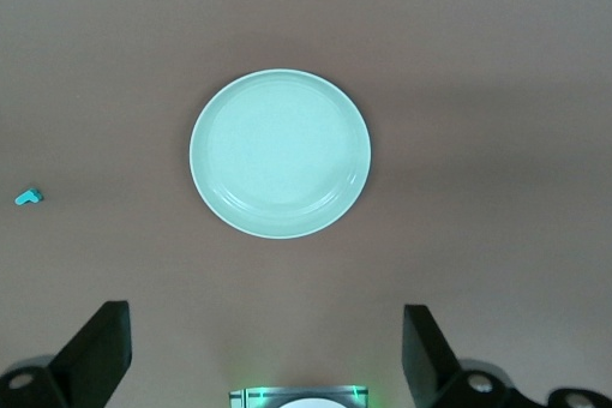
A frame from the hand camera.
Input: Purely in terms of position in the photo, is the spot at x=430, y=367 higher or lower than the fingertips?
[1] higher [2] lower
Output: 2
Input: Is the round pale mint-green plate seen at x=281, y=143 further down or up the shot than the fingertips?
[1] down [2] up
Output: 2
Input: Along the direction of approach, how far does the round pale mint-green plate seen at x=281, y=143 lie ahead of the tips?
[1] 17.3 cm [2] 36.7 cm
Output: 2
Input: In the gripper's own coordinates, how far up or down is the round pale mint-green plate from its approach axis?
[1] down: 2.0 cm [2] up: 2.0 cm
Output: 2
